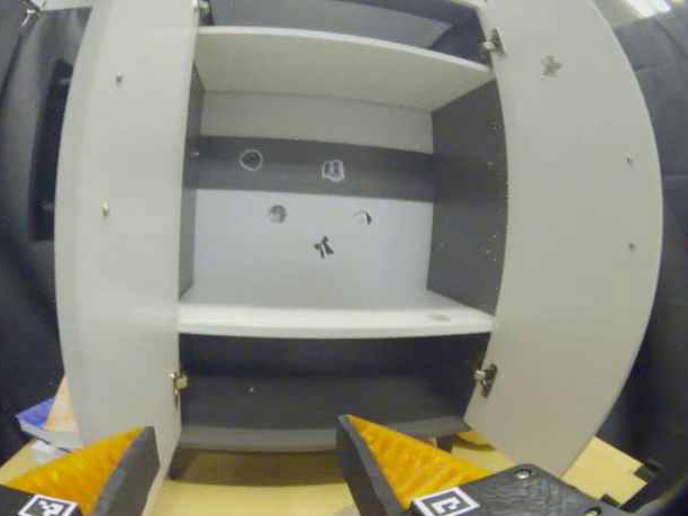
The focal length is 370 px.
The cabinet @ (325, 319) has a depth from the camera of 50.4 centimetres.
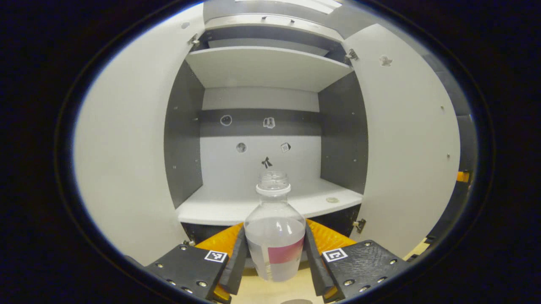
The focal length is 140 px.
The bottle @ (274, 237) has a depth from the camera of 9.5 centimetres.
